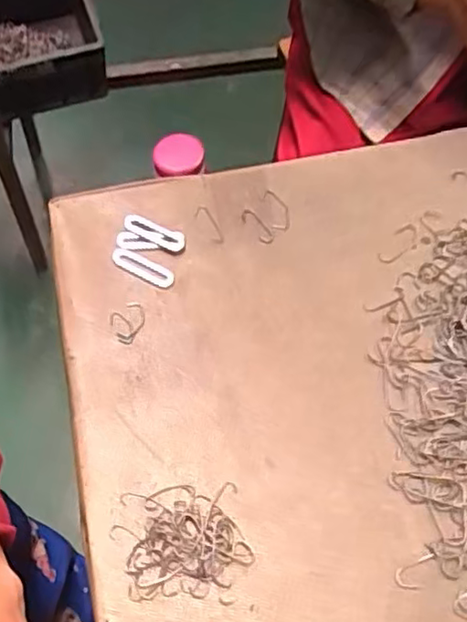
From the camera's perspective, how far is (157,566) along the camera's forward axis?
371 millimetres

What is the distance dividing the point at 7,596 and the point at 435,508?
28.1cm

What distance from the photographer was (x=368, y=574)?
380mm

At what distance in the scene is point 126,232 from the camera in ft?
1.688

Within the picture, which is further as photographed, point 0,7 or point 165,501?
point 0,7

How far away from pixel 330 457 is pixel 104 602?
7.16 inches

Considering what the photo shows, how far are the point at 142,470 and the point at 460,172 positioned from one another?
36.1 centimetres

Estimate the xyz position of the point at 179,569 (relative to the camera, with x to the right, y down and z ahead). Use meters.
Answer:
(-0.034, 0.169, 0.371)

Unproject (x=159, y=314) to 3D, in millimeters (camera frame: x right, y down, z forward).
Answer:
(-59, 7, 479)

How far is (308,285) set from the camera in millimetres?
503

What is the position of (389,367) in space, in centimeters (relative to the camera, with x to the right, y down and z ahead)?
(11.0, 4.7, 46.3)

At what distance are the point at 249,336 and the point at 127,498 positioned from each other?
15.5 cm

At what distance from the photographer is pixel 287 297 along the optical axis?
19.51 inches

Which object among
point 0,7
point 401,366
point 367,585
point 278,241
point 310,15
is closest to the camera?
point 367,585

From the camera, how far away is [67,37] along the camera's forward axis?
4.234 ft

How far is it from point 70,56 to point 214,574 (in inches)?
40.81

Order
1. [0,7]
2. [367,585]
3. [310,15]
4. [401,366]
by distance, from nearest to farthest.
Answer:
1. [367,585]
2. [401,366]
3. [310,15]
4. [0,7]

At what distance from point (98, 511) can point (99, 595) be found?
56 mm

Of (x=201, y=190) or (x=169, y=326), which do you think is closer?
(x=169, y=326)

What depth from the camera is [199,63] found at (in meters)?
1.318

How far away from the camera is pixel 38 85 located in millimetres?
1211

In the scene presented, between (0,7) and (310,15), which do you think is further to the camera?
(0,7)

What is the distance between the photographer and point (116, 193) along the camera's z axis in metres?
0.536
